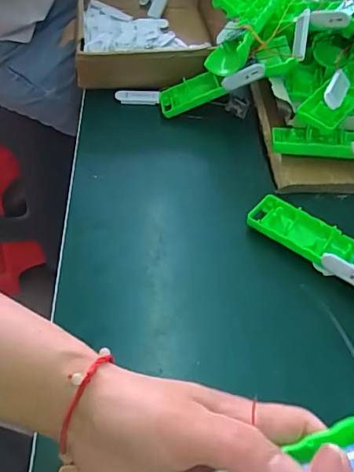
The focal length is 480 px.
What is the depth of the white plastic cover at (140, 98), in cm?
61.4
